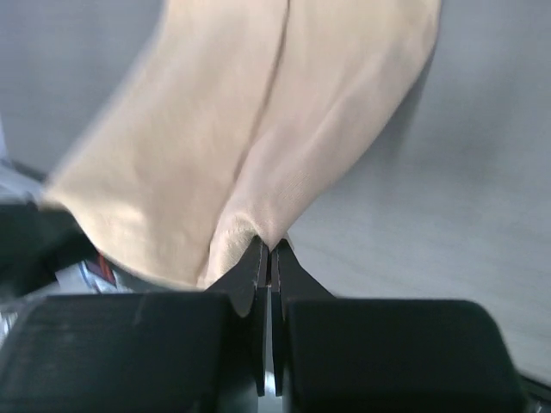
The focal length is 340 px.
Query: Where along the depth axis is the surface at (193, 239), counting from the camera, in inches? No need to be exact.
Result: About 8 in.
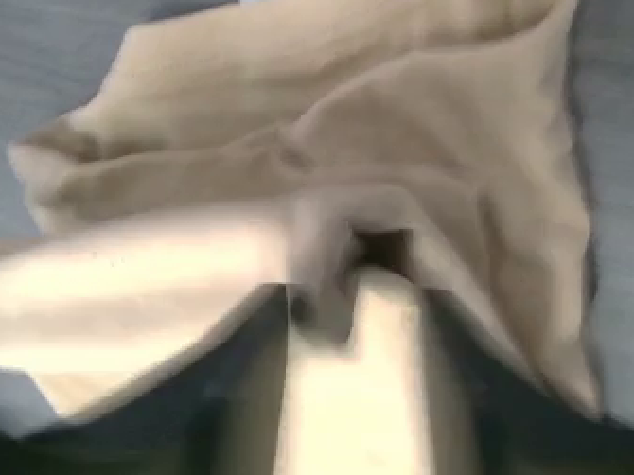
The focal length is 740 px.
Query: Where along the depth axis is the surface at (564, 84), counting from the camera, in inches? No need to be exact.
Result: About 8 in.
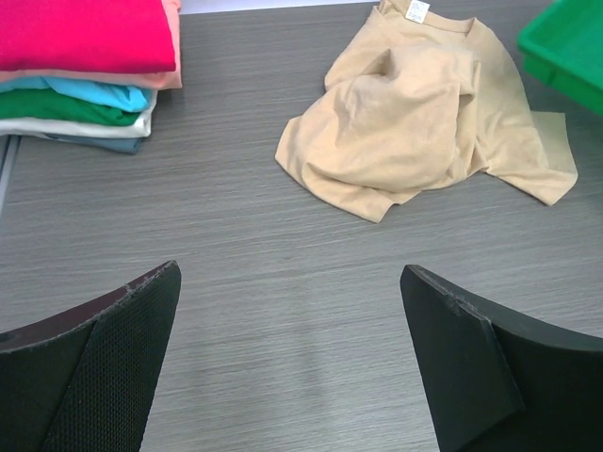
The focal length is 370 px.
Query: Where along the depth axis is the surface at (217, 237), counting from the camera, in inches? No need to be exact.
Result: About 17 in.
